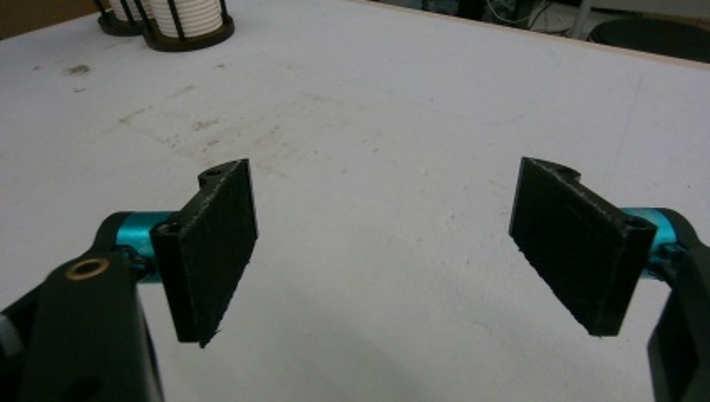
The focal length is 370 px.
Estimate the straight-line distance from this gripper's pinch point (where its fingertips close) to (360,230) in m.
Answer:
0.102

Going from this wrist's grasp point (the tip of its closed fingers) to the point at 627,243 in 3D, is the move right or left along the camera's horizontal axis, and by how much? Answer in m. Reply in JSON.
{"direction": "right", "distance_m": 0.045}

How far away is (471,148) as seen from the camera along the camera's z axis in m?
0.267

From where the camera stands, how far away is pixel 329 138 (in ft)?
0.923

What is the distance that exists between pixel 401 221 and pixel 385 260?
1.18 inches

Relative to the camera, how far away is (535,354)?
15.9cm

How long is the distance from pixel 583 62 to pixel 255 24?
0.385 metres

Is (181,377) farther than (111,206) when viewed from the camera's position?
No

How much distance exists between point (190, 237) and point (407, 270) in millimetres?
138

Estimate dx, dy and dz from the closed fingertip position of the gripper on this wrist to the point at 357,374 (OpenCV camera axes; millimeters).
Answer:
(-8, 68, 44)

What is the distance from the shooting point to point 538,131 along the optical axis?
279 mm

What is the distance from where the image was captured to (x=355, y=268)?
19.5cm

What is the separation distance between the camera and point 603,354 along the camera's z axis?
158mm

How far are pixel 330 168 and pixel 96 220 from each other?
15.3cm

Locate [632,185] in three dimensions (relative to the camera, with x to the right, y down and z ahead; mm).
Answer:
(179, -10, 233)

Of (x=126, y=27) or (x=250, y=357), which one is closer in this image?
(x=250, y=357)

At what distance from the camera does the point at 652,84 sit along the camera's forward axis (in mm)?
324

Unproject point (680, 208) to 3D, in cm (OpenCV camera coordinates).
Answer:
(19.6, 0.5, 21.7)

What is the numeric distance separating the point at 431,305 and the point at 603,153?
0.182m

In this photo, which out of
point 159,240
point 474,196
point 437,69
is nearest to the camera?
point 159,240

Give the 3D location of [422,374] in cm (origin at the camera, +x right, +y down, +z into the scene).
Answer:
(2.9, 7.4, 15.5)

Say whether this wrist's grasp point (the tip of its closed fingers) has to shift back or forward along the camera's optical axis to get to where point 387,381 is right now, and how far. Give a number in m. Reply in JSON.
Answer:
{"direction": "forward", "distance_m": 0.041}

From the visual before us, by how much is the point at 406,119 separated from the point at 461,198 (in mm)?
96

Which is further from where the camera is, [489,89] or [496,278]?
[489,89]

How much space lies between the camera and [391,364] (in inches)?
6.25

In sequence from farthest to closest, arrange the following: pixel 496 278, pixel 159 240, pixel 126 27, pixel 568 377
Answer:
pixel 126 27
pixel 496 278
pixel 568 377
pixel 159 240

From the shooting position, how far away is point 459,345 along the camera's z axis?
0.163 meters
